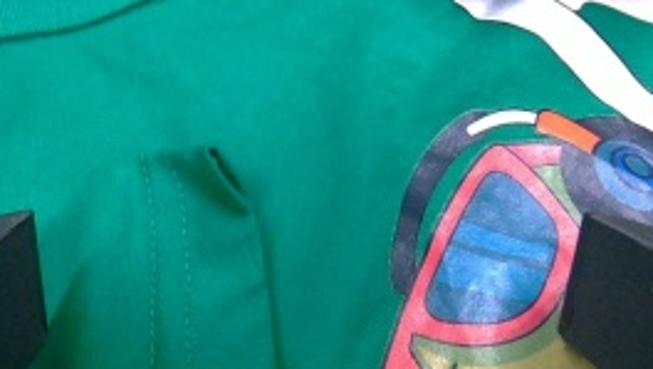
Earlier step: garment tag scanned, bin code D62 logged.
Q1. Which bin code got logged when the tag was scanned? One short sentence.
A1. The logged bin code was D62.

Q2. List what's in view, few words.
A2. green shirt, cartoon print, two black gripper fingers

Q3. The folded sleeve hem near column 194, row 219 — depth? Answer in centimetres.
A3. About 9.1cm

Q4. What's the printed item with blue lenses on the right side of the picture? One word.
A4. sunglasses

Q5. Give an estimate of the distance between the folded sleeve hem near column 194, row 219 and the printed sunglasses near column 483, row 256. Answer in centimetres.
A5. About 4.9cm

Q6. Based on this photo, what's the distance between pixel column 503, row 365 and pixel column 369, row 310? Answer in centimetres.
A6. About 2.2cm

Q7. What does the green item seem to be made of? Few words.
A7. soft woven or knit fabric

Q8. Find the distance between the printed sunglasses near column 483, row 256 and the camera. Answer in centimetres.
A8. About 9.4cm

